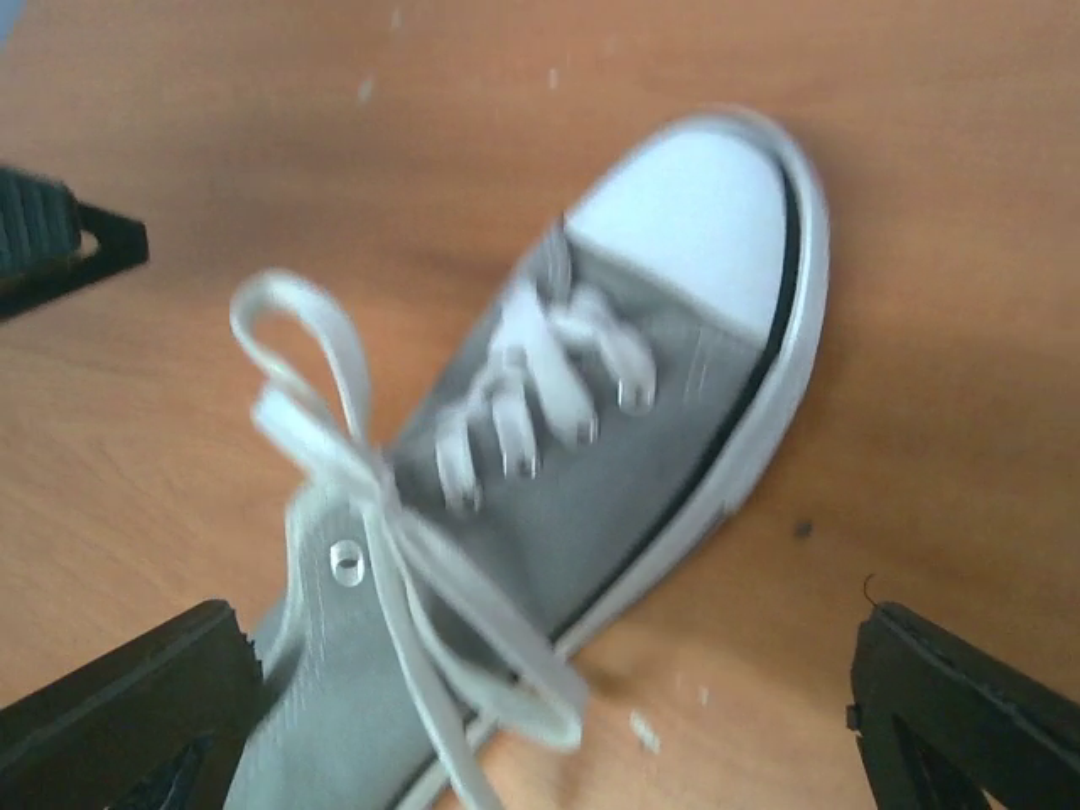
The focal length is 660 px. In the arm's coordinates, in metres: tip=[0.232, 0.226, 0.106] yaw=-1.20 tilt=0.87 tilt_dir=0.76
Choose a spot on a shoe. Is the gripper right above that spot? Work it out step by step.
Shoe: at (591, 439)
Where the gripper would land: (696, 639)
Error right in the image: about -0.013 m
Error up in the image: about 0.046 m
Image right, in the arm's axes = (cos(yaw), sin(yaw)) = (cos(-1.20), sin(-1.20)) = (0.362, -0.932)
Image up, in the arm's axes = (-sin(yaw), cos(yaw)) = (0.932, 0.362)
Move = error right * image right + error up * image up = -0.013 * (0.362, -0.932) + 0.046 * (0.932, 0.362) = (0.038, 0.029) m
New position = tip + move = (0.232, 0.226) + (0.038, 0.029) = (0.270, 0.255) m
Distance to move = sqrt(0.038^2 + 0.029^2) = 0.048 m
Lined up (within 0.02 m)? 0.048 >= 0.02, so no
